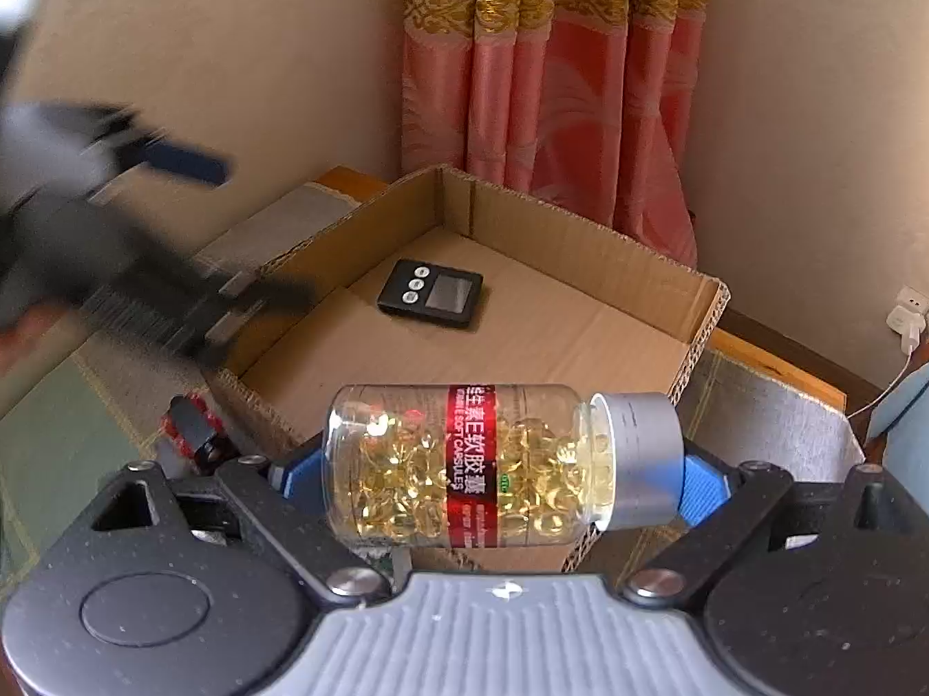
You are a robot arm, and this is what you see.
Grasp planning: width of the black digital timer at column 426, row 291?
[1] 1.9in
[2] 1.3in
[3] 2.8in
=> 3
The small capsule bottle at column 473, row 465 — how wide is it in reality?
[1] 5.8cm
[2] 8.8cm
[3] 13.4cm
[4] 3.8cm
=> 4
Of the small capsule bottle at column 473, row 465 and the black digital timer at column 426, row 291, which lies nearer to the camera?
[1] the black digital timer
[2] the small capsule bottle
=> 2
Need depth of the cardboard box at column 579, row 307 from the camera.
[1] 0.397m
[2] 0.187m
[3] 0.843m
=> 1
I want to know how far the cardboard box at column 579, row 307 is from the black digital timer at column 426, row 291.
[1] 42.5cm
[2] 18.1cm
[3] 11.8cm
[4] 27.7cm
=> 3
